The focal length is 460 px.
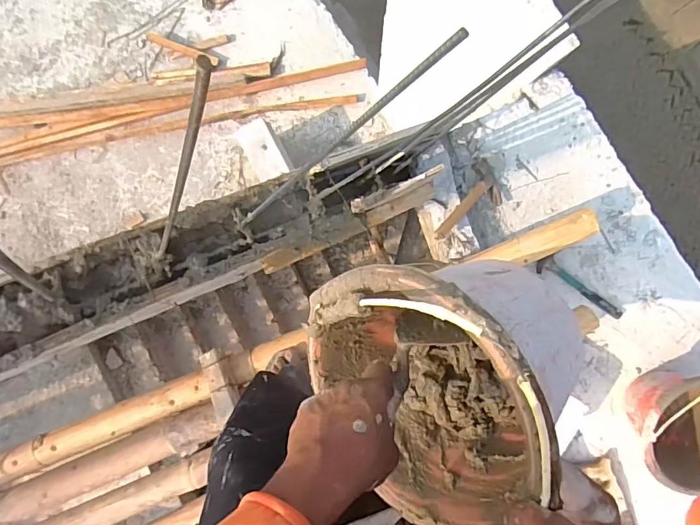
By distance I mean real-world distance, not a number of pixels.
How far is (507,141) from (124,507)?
128.2 centimetres

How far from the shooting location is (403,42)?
2641 mm

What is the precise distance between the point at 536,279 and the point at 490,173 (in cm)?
77.5

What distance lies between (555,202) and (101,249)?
1.076m

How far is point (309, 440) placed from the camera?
1.131ft

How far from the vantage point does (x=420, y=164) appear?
1.150 meters

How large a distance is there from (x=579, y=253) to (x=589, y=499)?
1.023 metres

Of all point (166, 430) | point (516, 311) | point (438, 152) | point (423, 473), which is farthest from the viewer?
point (438, 152)

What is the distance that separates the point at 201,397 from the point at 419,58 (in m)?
2.317

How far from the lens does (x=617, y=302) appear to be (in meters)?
1.219

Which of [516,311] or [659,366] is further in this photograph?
[659,366]

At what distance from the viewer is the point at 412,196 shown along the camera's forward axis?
3.274ft

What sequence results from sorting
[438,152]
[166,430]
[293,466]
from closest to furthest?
[293,466]
[166,430]
[438,152]

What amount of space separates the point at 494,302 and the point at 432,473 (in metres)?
0.229

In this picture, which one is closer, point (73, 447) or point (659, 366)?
point (73, 447)

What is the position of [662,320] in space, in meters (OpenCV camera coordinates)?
(0.836, 0.154, 1.223)

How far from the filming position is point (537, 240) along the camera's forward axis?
3.572 ft

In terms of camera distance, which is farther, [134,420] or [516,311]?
[134,420]

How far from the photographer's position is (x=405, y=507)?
49.0 centimetres

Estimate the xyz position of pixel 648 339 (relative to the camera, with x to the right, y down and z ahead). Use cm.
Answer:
(80.1, 20.7, 122.8)

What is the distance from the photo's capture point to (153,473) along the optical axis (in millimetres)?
1044

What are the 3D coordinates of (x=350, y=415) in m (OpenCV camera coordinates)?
(0.001, 0.119, 0.356)

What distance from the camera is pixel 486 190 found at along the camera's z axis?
1194 millimetres
